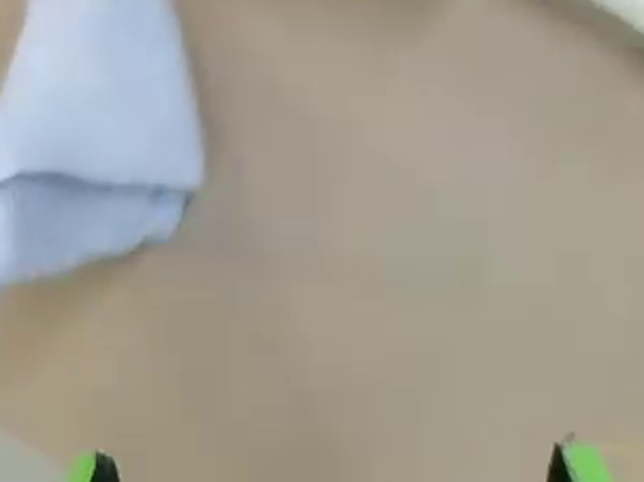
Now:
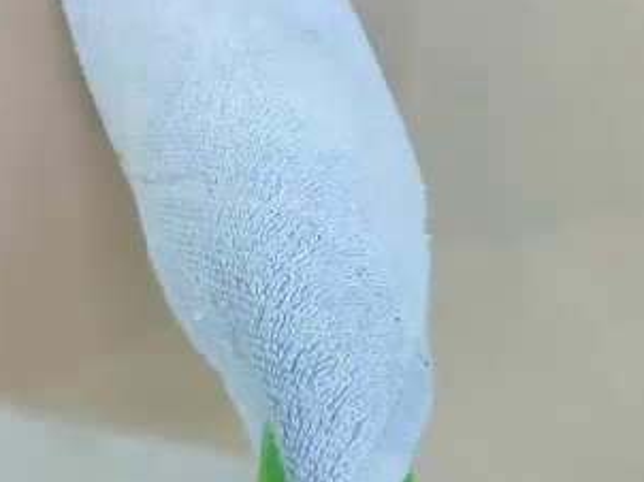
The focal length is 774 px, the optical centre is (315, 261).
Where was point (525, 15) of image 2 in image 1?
[353, 173]
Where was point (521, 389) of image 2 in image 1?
[324, 480]
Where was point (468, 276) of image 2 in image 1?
[286, 367]
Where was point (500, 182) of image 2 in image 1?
[319, 296]
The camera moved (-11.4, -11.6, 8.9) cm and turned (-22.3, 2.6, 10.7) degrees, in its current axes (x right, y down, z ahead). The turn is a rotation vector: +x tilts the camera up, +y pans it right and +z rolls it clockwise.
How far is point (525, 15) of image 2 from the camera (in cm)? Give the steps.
In image 1: (353, 173)
Lens distortion: too large to triangulate
Estimated depth: about 31.3 cm
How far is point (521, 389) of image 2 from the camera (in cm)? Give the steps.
In image 1: (324, 480)
Lens distortion: too large to triangulate
Estimated depth: about 38.5 cm
